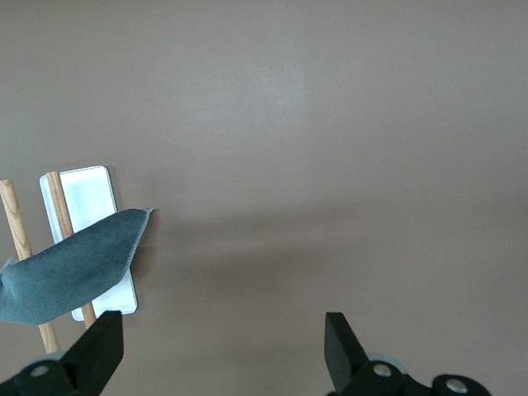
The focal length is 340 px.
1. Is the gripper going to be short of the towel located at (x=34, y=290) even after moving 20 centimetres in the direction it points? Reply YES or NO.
YES
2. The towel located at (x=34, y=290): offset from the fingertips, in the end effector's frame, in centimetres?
left: 24.6, then down: 8.1, then forward: 23.7
